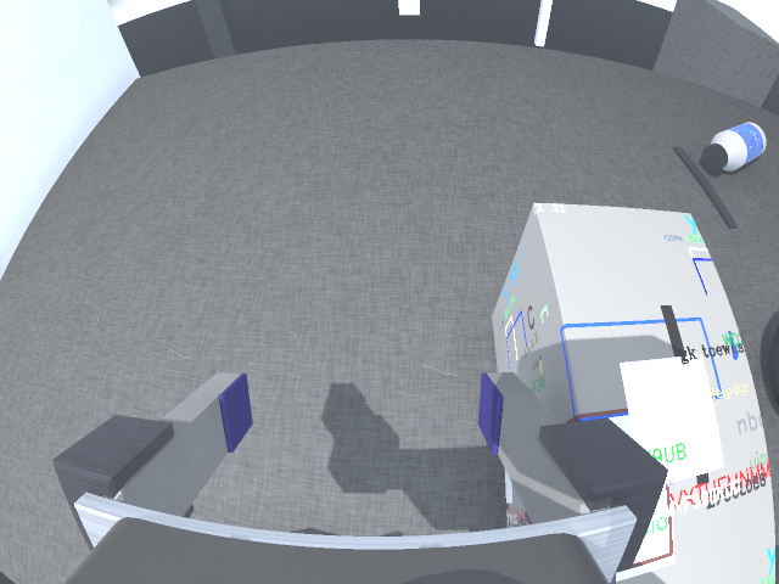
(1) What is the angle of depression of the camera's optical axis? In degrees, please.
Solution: 60°
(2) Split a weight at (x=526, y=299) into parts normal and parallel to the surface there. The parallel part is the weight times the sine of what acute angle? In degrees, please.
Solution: 90°
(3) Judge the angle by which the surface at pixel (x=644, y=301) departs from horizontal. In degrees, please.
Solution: 0°
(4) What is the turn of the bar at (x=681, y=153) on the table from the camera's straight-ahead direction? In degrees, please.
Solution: 3°
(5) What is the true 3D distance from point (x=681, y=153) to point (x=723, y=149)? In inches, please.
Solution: 2.1 inches
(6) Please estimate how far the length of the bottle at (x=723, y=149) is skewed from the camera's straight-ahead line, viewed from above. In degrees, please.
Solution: 69°
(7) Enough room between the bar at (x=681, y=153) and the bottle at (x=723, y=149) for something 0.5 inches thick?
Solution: No
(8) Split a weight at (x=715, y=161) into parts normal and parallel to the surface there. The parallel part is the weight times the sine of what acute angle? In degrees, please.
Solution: 90°
